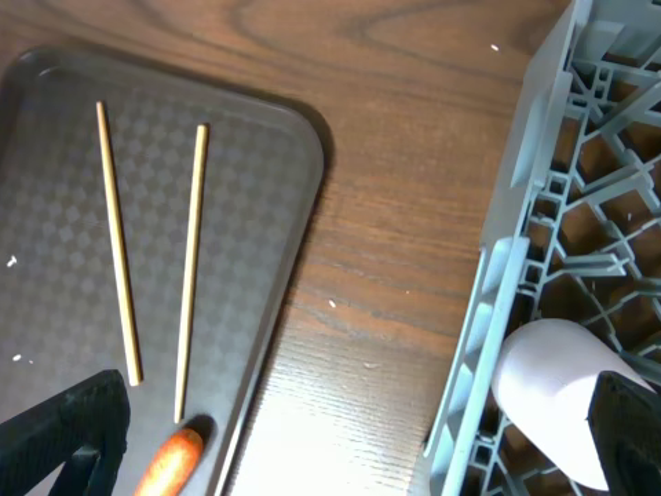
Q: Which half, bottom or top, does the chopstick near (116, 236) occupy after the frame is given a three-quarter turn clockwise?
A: Bottom
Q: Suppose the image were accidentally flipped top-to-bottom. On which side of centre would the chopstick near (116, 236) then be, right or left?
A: Left
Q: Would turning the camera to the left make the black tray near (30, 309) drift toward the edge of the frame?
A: No
